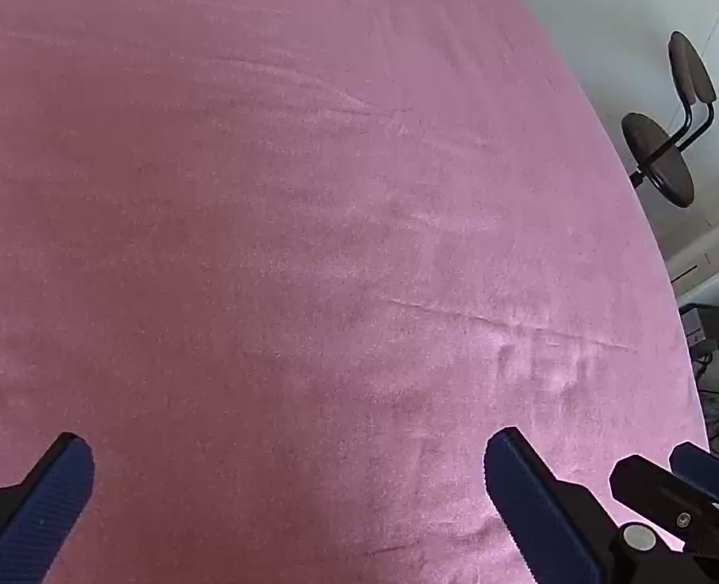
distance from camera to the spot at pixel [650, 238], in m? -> 0.814 metres
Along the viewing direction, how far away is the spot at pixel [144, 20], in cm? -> 56.1 centimetres
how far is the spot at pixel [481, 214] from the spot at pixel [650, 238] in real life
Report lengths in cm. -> 45.1 centimetres
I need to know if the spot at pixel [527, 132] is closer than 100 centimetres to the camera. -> Yes
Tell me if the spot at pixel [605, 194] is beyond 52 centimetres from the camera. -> Yes
